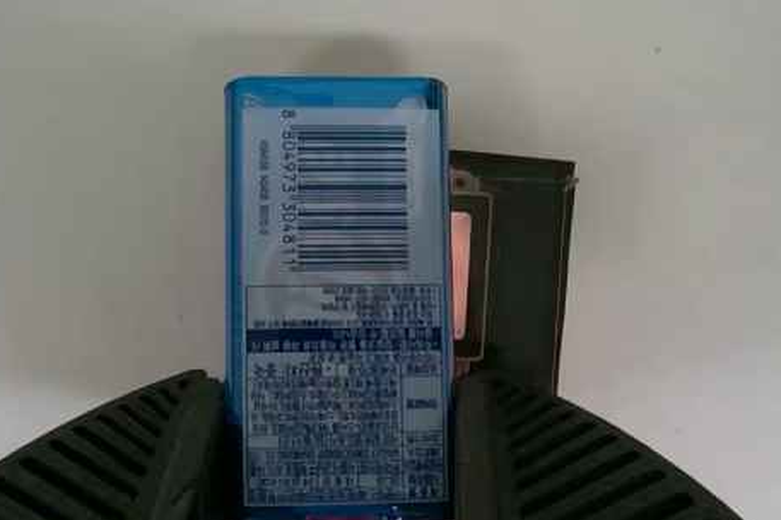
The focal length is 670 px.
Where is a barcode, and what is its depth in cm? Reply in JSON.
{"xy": [351, 195], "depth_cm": 11.5}
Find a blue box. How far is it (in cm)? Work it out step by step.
Pixel: (349, 317)
Edges: (226, 301), (450, 301)
Apparent size = 450 − 226 = 224 px
Actual size ≈ 3.9 cm
Distance = focal length × actual size / apparent size = 670 × 3.9 / 224 = 11.7 cm
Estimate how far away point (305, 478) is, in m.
0.115
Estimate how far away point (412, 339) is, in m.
0.116
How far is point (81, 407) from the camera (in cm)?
14.2
